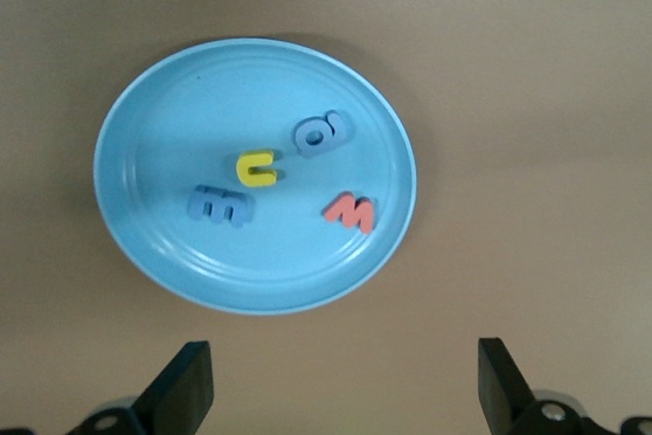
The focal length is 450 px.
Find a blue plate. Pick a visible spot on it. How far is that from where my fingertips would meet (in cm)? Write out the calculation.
Where the fingertips would meet: at (346, 345), depth ≈ 16.4 cm
Blue plate: at (231, 246), depth ≈ 32.3 cm
Forward = object depth - fingertip depth = 32.3 - 16.4 = 15.9 cm
Right of the fingertips ≈ -9.2 cm
Down from the fingertips ≈ -1.3 cm
Distance = √(forward² + right² + down²) = √(15.9² + (-9.2)² + (-1.3)²) = 18.4 cm
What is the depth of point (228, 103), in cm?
27.5
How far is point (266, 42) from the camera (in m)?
0.24
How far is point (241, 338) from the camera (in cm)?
37.3
